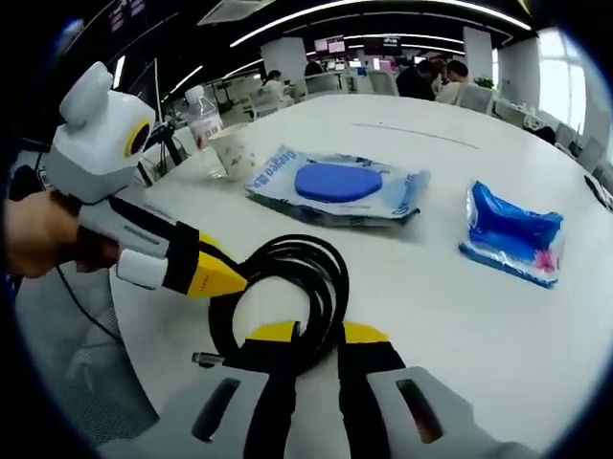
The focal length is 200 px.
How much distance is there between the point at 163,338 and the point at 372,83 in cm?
247.3

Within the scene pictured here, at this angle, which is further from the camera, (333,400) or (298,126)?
(298,126)

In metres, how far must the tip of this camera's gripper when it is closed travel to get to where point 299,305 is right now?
0.026

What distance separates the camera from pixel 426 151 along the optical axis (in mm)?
284

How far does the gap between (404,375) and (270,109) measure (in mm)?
3022

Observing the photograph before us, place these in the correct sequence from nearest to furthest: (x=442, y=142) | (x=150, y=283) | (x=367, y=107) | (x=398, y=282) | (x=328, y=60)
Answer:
(x=150, y=283), (x=398, y=282), (x=442, y=142), (x=367, y=107), (x=328, y=60)

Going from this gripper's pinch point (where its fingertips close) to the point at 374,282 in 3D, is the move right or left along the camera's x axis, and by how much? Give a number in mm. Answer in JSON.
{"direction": "right", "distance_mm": 33}

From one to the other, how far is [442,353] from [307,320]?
95 millimetres

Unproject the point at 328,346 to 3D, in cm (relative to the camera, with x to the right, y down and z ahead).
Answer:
(0.8, 6.9, 10.9)

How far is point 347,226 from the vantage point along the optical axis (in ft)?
0.621

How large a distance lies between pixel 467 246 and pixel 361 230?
0.329 ft

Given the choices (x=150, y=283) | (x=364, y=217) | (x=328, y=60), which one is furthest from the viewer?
(x=328, y=60)

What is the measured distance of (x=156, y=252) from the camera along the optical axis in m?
0.088

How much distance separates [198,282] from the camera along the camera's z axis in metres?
0.111

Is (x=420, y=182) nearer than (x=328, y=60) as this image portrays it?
Yes

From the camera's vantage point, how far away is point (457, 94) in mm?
1116

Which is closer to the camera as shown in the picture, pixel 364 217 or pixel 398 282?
pixel 398 282

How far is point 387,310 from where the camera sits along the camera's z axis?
12.5cm

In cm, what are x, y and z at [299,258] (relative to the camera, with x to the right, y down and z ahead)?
(-1.3, 2.1, 16.6)

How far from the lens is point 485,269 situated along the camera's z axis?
0.125 metres

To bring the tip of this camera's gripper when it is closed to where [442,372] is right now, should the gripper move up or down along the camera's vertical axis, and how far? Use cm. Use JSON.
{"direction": "down", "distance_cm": 3.2}

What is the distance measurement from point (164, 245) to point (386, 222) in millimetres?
170

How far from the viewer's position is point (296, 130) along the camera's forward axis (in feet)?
1.506

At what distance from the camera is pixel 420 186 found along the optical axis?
17.4 cm

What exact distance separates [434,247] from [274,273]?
13.8 centimetres

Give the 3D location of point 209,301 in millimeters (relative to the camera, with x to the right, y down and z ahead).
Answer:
(-92, 60, 151)

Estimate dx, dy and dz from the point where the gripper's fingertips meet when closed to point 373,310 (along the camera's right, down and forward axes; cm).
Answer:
(2.8, -0.2, 0.0)
